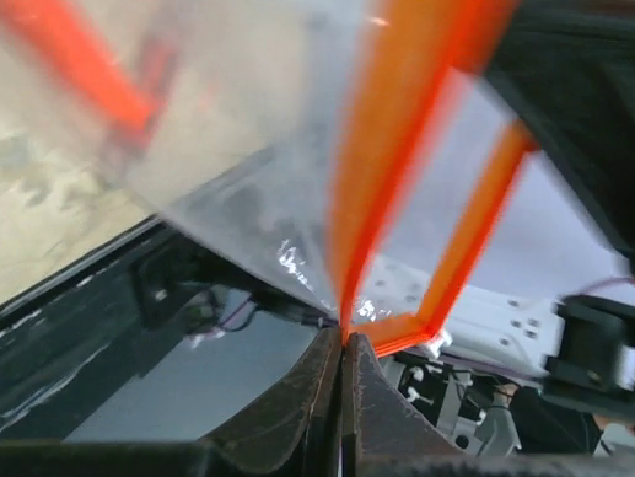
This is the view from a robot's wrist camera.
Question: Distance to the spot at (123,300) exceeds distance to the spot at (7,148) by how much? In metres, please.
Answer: approximately 0.117 metres

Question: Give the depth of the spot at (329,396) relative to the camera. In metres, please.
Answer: approximately 0.097 metres

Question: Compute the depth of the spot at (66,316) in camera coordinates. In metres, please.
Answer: approximately 0.392 metres

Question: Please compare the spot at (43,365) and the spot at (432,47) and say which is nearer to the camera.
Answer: the spot at (432,47)

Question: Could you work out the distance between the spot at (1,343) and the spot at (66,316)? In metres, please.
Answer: approximately 0.049 metres

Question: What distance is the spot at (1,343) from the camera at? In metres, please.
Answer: approximately 0.348 metres

